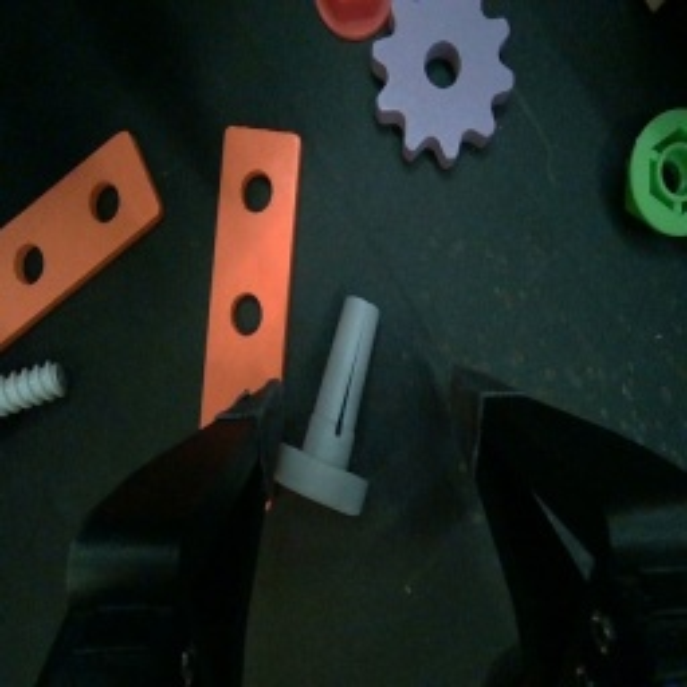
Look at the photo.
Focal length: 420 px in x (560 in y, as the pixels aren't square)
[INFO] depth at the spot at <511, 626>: 16.2 centimetres
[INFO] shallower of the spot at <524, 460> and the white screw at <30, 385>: the spot at <524, 460>
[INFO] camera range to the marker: not in this picture
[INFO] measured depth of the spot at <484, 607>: 16.2 centimetres
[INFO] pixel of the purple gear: <444, 68>
